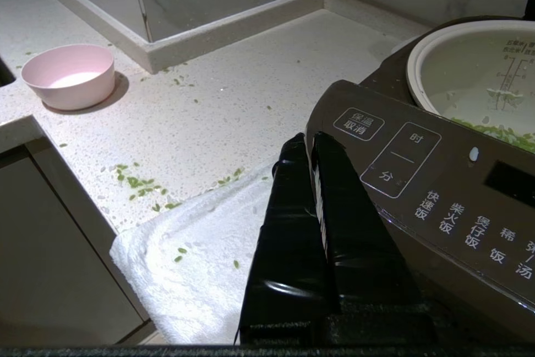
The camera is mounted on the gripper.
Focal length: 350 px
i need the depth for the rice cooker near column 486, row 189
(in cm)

15.0 centimeters.

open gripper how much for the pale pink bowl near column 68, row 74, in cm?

11.9 centimeters.

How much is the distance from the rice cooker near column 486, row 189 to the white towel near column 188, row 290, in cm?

25.2 centimeters.

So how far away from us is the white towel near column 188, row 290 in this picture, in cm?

30.7 centimeters.

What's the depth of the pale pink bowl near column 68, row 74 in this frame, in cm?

53.3 centimeters.

